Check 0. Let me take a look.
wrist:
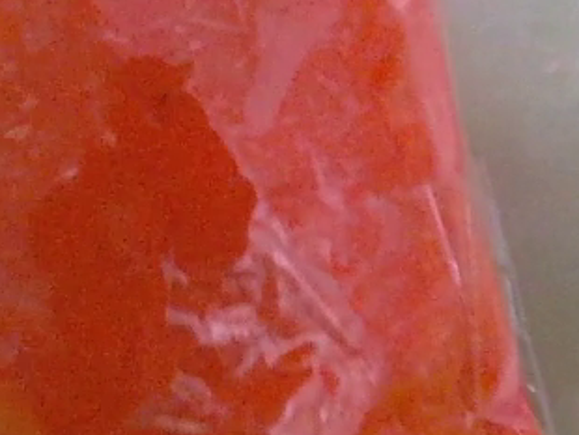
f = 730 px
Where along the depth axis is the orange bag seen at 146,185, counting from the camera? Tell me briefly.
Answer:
Close to 0.068m.
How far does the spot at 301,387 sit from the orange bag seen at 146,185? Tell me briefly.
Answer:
I'd say 0.024m.
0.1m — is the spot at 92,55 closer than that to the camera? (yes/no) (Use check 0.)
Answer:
yes
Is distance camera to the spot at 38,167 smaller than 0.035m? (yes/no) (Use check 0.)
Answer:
no
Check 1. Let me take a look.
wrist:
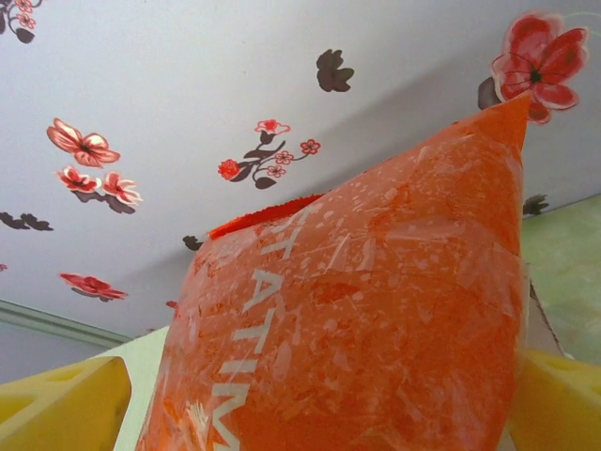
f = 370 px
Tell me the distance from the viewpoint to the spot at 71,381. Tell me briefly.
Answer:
Close to 0.076m.
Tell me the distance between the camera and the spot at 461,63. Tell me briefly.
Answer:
0.309m.
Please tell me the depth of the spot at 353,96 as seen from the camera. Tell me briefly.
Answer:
The depth is 0.337m.
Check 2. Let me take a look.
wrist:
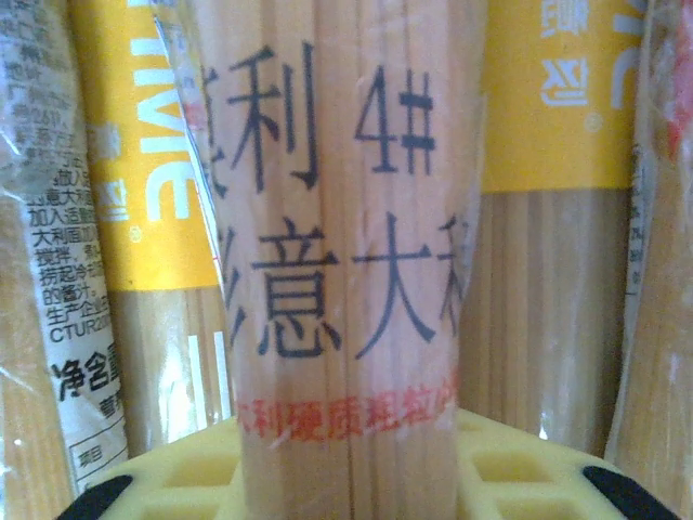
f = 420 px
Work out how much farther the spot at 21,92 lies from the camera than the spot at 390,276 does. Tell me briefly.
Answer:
0.027m farther.
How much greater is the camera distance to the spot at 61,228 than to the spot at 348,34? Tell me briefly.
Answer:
0.034m.
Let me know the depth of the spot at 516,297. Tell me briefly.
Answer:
Roughly 0.088m from the viewpoint.
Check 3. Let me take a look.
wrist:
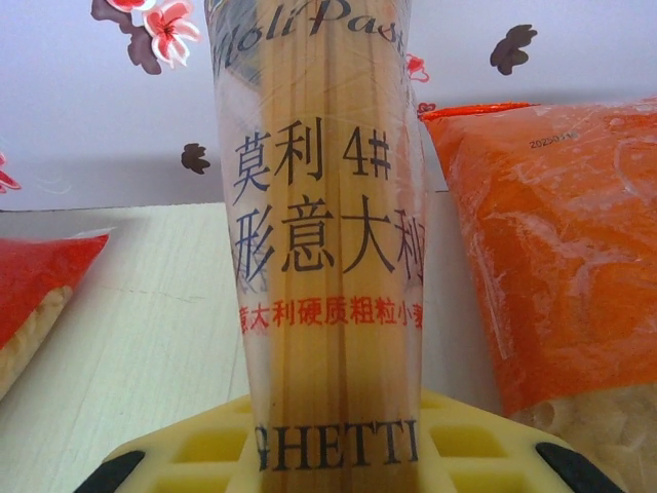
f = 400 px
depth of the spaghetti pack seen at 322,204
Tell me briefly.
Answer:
Looks like 0.059m.
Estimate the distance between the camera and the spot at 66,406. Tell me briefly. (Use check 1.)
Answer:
About 0.071m from the camera.
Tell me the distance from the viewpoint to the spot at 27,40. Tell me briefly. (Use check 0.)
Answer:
It's 0.065m away.
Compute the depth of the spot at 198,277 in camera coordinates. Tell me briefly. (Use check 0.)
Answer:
The spot at 198,277 sits about 0.068m away.
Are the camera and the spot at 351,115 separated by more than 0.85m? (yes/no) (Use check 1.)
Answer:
no
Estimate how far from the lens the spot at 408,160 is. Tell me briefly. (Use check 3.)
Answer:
Maybe 0.065m.
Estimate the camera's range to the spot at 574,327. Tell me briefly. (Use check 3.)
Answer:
Somewhere near 0.107m.
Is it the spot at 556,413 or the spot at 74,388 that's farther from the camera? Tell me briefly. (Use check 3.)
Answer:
The spot at 74,388 is farther.
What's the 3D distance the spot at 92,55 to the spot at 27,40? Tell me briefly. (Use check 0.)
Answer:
They're about 0.006m apart.
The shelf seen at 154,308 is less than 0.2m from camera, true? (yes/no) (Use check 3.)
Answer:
yes
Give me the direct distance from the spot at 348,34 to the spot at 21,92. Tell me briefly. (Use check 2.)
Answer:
Somewhere around 0.065m.
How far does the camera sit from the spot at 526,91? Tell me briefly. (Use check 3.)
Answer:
Close to 0.367m.
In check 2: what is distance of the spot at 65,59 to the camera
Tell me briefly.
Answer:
It's 0.079m away.
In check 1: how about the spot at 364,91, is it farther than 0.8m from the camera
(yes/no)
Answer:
no
